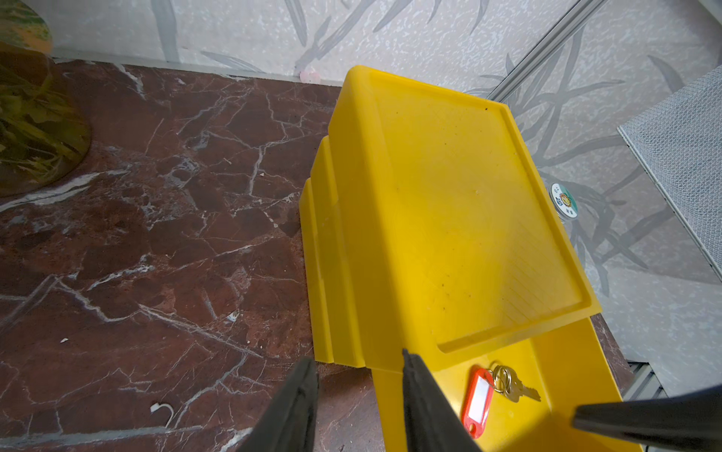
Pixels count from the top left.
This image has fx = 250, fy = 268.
| left/right shift for the metal key seen at 507,383 (millimeters; positive means right) | 133 |
| TCP lateral offset to the yellow plastic drawer housing seen at 445,272 (millimeters; positive means right) | 54 |
| gripper advance needed to reach the yellow plastic drawer housing seen at 445,272 (millimeters) | 68 |
| end effector move to the red tag seen at 480,393 (L/R, U/D, F/B) (millimeters; count right and down and forward as positive) | (100, 122, 65) |
| distance from camera to the metal key seen at 507,383 (millimeters) | 226 |
